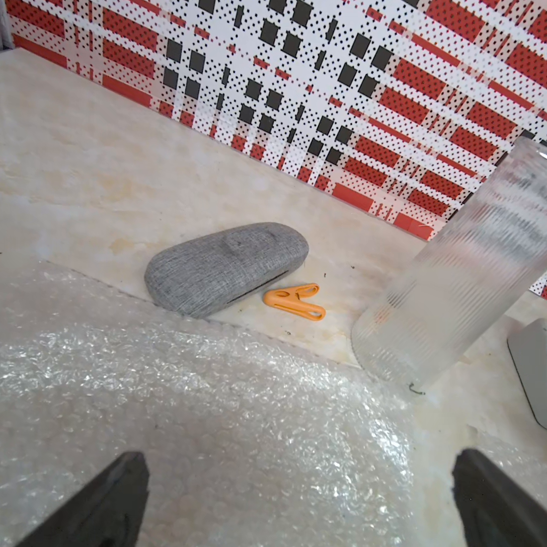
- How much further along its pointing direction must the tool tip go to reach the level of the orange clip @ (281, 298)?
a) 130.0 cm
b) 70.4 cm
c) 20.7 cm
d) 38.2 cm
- c) 20.7 cm
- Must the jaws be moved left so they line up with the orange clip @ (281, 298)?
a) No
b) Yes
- b) Yes
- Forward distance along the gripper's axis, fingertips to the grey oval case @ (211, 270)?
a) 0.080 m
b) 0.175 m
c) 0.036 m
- b) 0.175 m
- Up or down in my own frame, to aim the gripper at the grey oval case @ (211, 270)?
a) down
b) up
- a) down
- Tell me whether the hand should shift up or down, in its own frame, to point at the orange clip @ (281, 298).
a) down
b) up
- a) down
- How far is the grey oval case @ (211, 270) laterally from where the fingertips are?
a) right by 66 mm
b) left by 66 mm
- b) left by 66 mm
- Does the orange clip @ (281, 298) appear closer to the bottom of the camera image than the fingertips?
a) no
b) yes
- a) no
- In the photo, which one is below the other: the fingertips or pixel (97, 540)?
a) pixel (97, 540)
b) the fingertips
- a) pixel (97, 540)
